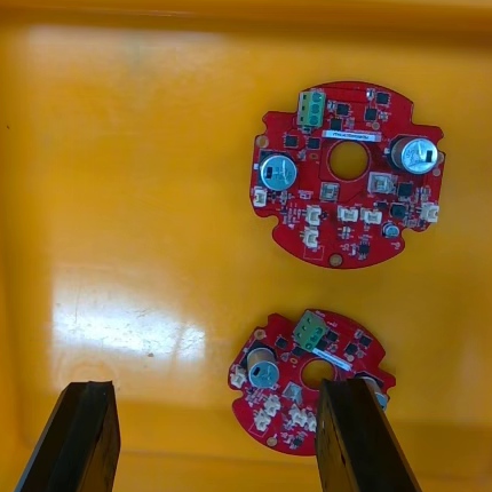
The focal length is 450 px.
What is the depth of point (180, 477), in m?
0.277
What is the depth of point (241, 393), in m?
0.269
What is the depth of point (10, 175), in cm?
23.6
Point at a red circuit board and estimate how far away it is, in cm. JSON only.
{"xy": [293, 426], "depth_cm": 25.8}
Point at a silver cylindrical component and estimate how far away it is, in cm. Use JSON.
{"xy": [262, 367], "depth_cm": 23.4}
